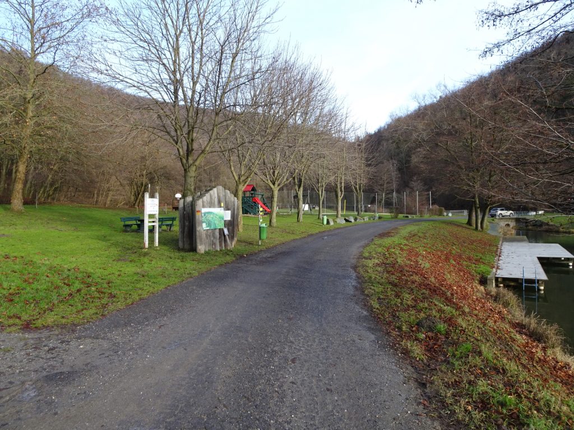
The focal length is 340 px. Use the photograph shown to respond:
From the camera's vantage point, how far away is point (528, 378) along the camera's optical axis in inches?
161

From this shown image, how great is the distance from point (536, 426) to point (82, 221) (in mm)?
20646

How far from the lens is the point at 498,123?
5809 mm

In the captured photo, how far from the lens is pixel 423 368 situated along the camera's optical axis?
4094mm

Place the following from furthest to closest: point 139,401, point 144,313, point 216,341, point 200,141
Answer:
1. point 200,141
2. point 144,313
3. point 216,341
4. point 139,401

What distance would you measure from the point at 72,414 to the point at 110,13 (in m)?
12.7

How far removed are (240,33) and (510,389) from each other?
1258 centimetres

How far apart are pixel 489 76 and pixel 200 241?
8.83m

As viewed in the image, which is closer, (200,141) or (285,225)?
(200,141)

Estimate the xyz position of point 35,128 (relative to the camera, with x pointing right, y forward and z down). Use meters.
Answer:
(-13.75, 18.67, -4.73)

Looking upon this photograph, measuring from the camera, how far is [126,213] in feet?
88.3

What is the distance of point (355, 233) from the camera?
19531 millimetres

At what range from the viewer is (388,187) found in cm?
6038

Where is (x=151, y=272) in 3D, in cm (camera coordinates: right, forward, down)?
(-329, 831, 141)

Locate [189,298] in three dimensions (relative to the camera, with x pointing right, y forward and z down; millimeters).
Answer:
(-1869, 6574, 1600)

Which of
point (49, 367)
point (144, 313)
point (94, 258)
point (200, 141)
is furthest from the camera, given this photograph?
point (200, 141)

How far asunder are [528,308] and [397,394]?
9667 millimetres

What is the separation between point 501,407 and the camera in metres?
3.38

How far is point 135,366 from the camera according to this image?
151 inches

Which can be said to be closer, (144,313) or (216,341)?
(216,341)

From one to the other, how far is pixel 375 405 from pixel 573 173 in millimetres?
4749

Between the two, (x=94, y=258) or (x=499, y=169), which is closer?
(x=499, y=169)

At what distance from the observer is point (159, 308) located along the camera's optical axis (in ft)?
19.4
